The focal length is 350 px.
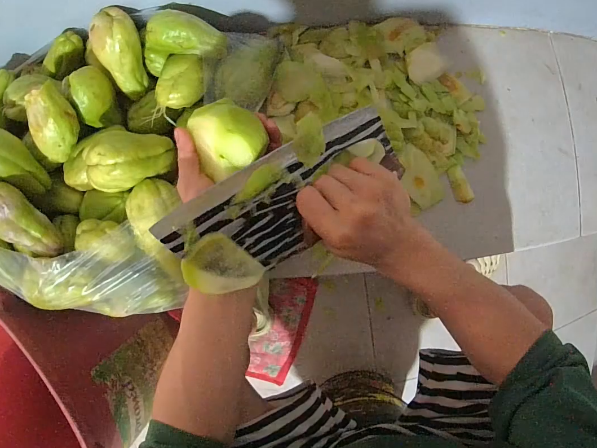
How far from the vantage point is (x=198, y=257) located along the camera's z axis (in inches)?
10.01

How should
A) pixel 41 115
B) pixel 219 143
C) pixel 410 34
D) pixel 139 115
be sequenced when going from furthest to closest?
pixel 410 34 → pixel 139 115 → pixel 41 115 → pixel 219 143

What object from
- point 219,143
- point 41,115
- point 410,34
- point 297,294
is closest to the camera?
point 219,143

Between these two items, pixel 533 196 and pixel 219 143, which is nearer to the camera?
pixel 219 143

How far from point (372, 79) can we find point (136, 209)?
0.37 meters

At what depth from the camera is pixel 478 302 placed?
0.915 ft

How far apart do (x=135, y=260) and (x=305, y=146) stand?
24.0 centimetres

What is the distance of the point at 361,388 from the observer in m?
0.75

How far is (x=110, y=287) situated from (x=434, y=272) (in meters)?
0.35

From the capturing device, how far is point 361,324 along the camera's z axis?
847 mm

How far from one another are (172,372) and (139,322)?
1.312 feet

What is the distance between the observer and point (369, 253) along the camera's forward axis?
0.940 feet

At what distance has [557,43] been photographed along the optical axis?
464 mm

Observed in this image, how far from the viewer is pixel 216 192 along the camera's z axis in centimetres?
26.0

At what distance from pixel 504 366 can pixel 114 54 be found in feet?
1.87

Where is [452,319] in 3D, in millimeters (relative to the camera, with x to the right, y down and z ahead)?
(146, 94, 299)

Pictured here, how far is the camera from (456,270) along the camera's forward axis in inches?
11.54

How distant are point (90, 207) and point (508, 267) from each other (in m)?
0.94

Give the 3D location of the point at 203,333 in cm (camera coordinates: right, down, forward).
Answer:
(-8.0, 9.5, 28.0)

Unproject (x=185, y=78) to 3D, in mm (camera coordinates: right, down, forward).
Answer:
(-141, -180, 389)

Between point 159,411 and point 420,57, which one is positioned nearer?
point 159,411

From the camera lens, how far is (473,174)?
49.9 cm

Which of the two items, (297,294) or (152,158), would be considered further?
(297,294)
